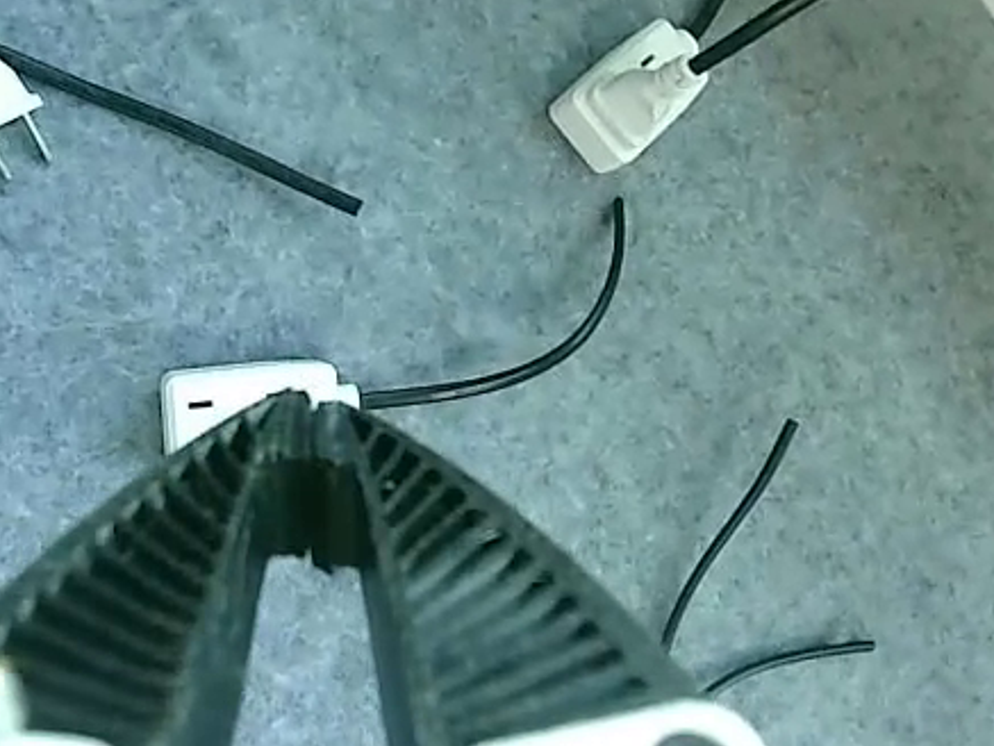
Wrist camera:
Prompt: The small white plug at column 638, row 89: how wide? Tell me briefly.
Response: Somewhere near 1.3 inches.

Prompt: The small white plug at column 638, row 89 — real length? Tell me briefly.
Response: Approximately 2.3 inches.

